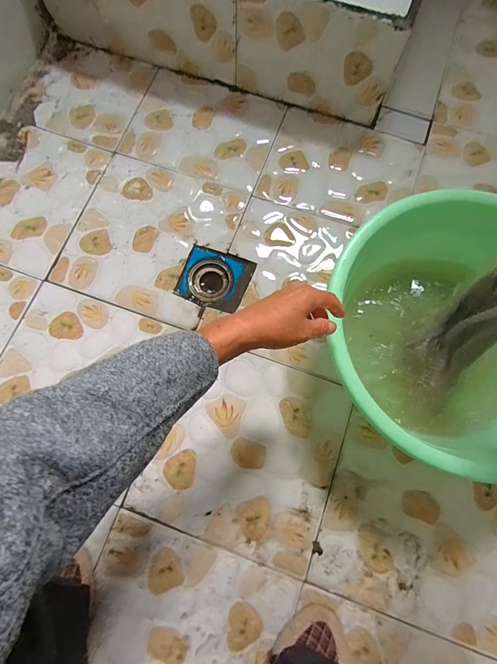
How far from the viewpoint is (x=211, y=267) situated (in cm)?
68.1

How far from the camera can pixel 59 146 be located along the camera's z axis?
0.718 m

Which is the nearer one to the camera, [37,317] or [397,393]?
[397,393]

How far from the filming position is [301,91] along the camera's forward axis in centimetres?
71.1

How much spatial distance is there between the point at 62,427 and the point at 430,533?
1.883 ft

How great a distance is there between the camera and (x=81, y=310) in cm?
64.5

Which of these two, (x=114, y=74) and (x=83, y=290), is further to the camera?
(x=114, y=74)

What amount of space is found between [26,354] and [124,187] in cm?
37.3

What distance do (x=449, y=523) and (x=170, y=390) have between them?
536 millimetres

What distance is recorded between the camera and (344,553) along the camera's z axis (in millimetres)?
533

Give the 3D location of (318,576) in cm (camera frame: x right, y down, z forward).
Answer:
(10.5, 36.9, 52.4)

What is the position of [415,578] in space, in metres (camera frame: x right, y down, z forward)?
(0.252, 0.371, 0.523)

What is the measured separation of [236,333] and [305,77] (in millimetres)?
640

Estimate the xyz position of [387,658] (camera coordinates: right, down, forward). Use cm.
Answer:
(19.8, 46.5, 49.6)

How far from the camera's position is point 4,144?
2.313 ft

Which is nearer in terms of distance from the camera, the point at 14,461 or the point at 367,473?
the point at 14,461

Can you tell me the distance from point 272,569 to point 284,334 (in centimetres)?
40.8

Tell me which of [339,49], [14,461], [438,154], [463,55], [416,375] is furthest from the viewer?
[463,55]

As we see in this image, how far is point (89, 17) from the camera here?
71.3 cm

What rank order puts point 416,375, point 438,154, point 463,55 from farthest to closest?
point 463,55 → point 438,154 → point 416,375

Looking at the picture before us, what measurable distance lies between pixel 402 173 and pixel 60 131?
71.4 cm

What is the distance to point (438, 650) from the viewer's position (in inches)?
19.95

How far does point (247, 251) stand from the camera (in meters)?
0.667
